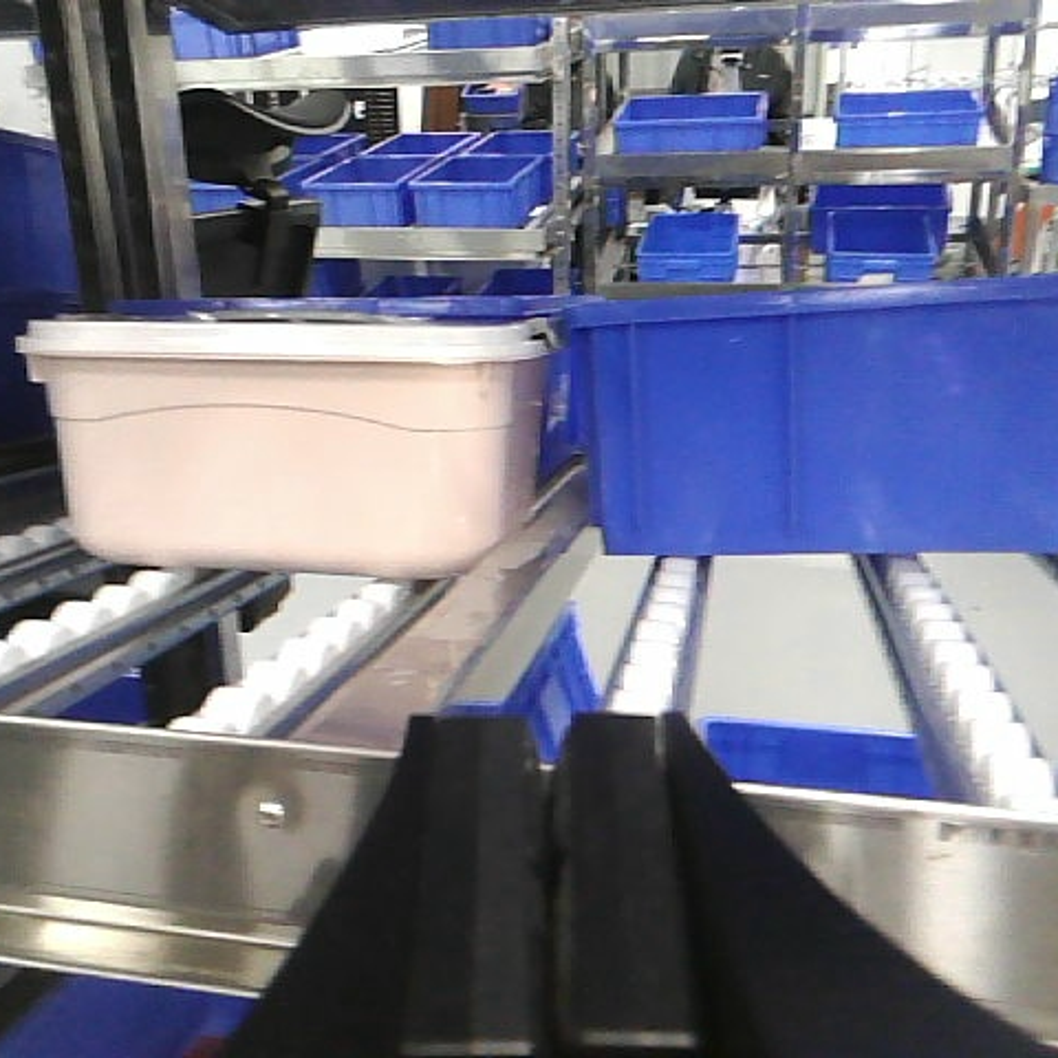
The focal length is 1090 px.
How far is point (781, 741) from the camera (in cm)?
120.9
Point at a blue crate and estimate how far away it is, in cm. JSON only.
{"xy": [911, 406], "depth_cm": 66.8}
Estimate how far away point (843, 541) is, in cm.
70.0
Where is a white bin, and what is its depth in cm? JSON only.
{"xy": [296, 441], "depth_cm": 64.4}
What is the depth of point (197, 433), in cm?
65.7
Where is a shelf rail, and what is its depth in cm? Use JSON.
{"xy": [98, 827], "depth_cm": 39.7}
